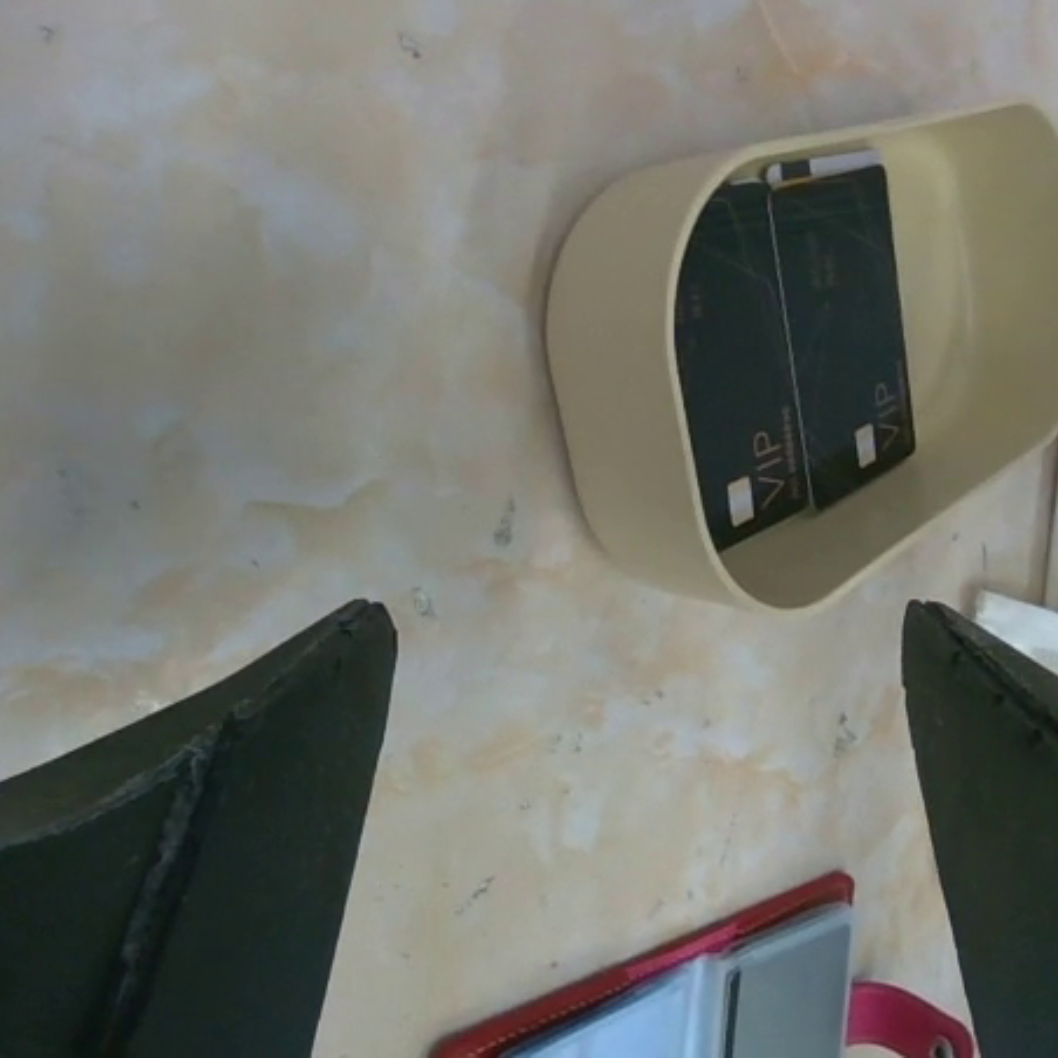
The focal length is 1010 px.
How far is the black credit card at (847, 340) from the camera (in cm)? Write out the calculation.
Physical size ≈ 8.4 cm
Edge pixels: (826, 180), (866, 481)
Size in the image = √((866 - 826)² + (481 - 180)²) = 304 px
Distance from the camera = focal length × physical size / size in the image = 1010 × 8.4 / 304 = 27.9 cm
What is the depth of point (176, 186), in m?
0.17
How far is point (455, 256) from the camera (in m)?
0.21
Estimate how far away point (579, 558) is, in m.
0.24
